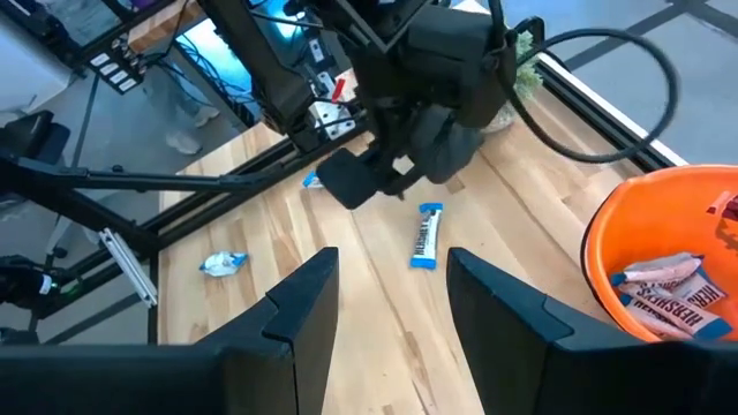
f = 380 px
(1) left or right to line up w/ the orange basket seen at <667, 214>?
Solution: Right
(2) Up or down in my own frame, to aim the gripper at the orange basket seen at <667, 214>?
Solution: Down
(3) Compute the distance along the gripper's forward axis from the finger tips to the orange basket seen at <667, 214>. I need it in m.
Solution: About 0.220 metres
